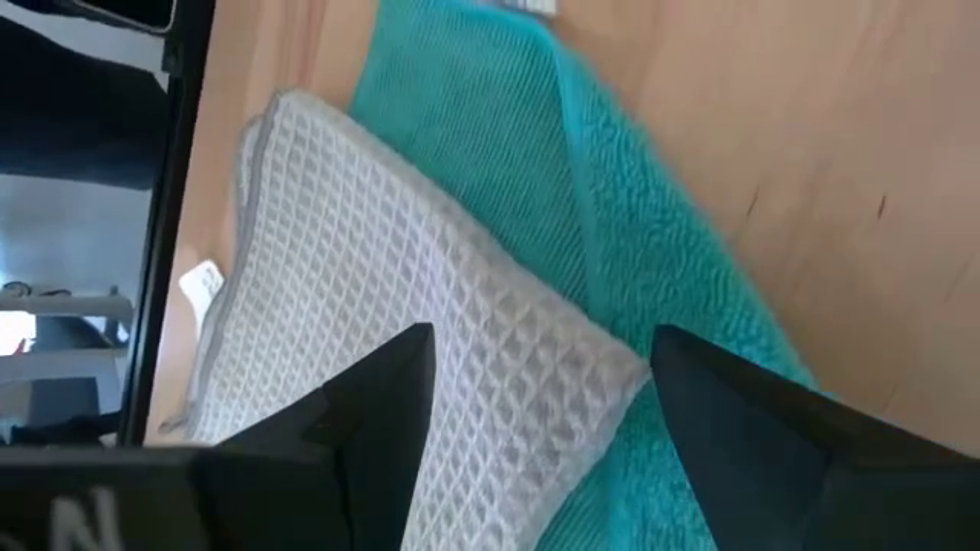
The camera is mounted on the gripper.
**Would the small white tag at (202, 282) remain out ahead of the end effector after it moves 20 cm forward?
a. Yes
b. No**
b. No

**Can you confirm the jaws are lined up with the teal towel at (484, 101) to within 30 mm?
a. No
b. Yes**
a. No

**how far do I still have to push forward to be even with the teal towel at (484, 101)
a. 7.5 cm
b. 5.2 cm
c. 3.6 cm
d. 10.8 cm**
a. 7.5 cm

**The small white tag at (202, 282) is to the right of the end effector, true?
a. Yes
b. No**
b. No

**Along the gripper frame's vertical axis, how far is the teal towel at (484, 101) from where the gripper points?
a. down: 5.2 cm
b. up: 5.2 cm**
b. up: 5.2 cm

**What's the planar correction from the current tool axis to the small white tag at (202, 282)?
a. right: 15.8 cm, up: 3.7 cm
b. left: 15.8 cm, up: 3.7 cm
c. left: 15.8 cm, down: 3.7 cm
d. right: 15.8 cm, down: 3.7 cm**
c. left: 15.8 cm, down: 3.7 cm

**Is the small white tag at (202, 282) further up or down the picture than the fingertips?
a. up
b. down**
a. up

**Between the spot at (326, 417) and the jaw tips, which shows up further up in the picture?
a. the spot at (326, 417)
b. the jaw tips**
b. the jaw tips

